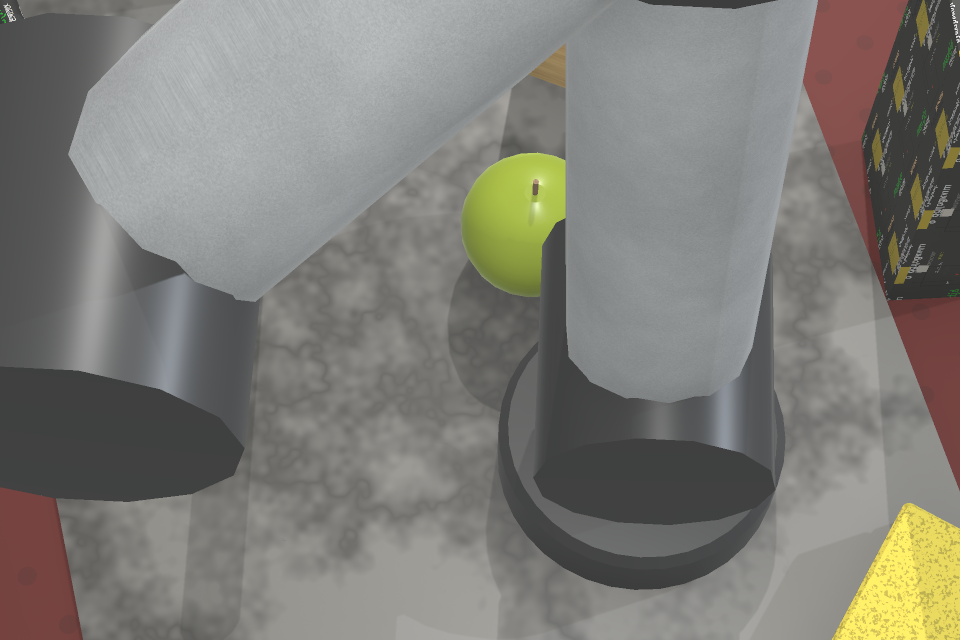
The estimated depth of point (588, 561) from the camera is 34.8 inches.
As the crow flies, point (551, 212) to point (919, 159) is 6.2 inches.
By my estimate, point (919, 159) is 35.2 inches from the camera.
